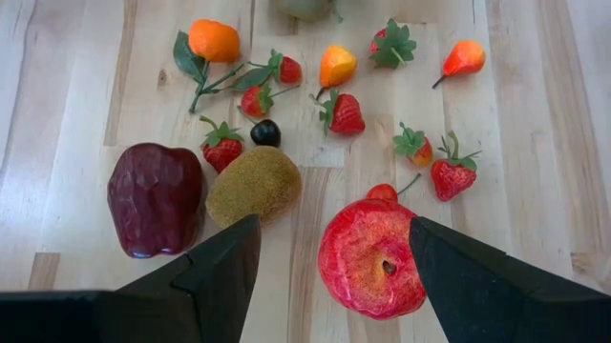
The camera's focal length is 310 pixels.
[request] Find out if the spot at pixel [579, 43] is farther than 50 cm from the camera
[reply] No.
